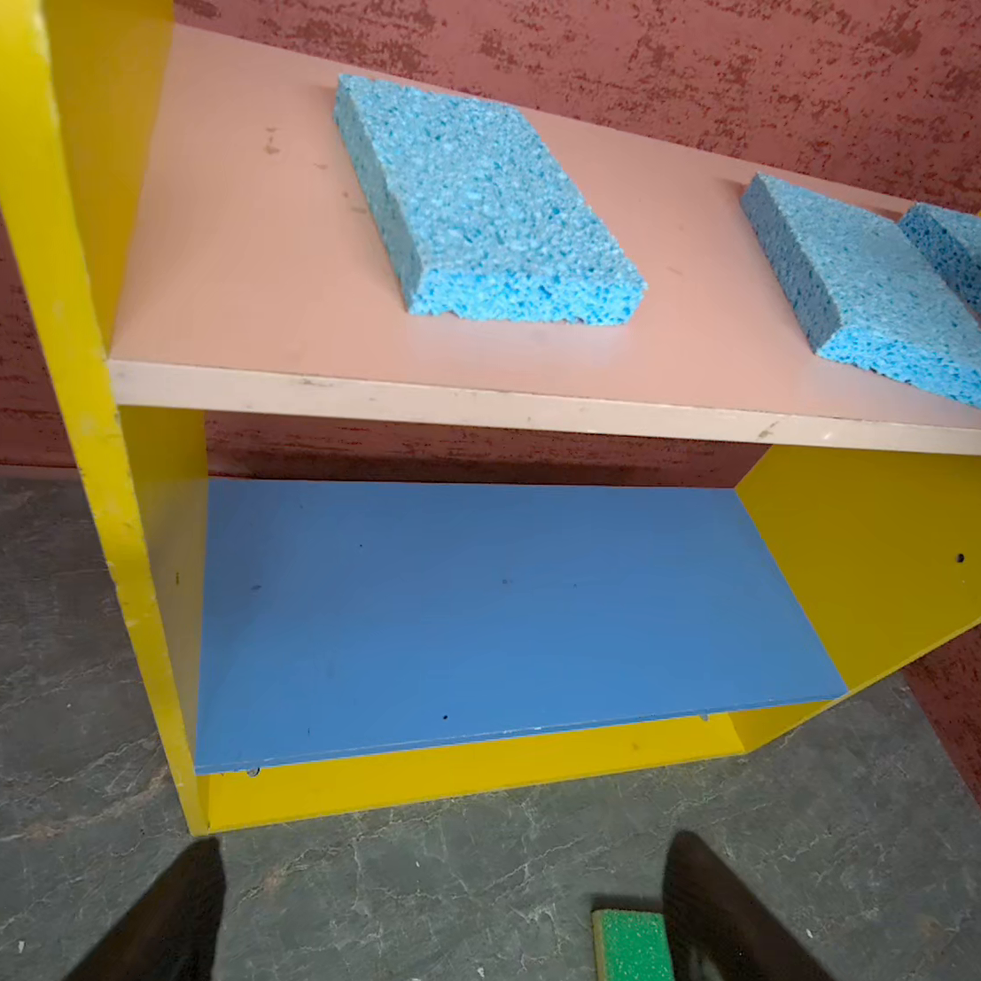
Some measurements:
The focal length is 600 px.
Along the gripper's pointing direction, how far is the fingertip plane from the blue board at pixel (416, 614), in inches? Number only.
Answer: 11.6
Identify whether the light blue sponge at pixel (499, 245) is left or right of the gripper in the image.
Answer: right
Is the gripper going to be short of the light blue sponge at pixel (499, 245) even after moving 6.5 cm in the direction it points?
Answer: yes
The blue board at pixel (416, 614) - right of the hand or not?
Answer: no
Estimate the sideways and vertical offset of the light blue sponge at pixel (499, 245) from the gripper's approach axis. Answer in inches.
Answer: right 0.8 and up 3.1
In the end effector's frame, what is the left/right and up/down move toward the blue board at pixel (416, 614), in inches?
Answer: left 0.5 and down 6.1
